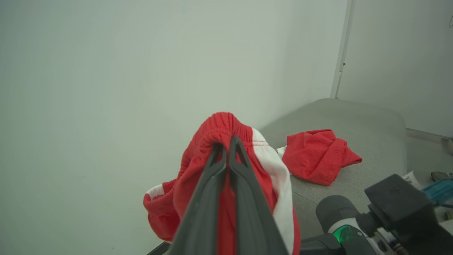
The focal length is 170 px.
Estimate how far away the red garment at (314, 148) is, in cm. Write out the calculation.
True size ≈ 15.5 cm
Opposite edges: (302, 132), (335, 178)
Size in the image = √((335 − 302)² + (178 − 132)²) = 57 px
Depth = focal length × true size / size in the image = 170 × 15.5 / 57 = 46.2 cm
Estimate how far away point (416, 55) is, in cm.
101.5
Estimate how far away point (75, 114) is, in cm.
34.8
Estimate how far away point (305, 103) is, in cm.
127.2
